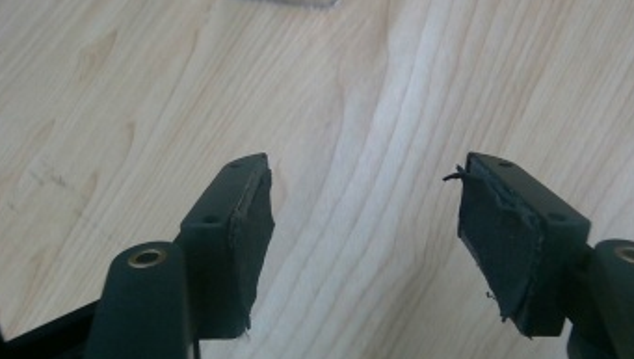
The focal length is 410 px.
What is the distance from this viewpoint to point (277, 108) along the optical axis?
198 millimetres

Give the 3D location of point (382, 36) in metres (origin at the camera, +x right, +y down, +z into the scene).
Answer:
(0.031, -0.068, 0.193)

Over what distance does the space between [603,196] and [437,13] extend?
107 millimetres

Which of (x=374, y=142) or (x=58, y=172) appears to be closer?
(x=374, y=142)

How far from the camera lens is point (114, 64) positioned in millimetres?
252

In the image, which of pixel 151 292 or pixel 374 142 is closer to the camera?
pixel 151 292

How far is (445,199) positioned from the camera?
0.155m

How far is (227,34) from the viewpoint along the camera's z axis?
0.228 meters

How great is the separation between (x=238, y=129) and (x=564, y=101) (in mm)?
143

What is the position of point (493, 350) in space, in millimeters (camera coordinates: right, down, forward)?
(60, 58, 131)

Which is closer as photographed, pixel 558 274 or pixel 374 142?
pixel 558 274

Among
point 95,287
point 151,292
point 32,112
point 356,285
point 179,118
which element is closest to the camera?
point 151,292

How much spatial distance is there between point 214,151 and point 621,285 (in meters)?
0.174

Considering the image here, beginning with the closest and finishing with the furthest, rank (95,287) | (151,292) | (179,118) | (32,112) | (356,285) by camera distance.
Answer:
(151,292), (356,285), (95,287), (179,118), (32,112)

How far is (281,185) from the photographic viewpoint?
18.2cm

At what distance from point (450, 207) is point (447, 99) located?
1.90 inches

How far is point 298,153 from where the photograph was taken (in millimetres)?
185

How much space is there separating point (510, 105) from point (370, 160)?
61 millimetres

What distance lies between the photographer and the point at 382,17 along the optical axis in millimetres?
197

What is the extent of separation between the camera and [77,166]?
0.756 ft

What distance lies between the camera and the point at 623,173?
13.7 centimetres

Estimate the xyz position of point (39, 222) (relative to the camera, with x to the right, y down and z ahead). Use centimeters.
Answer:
(-14.9, 2.3, 22.4)
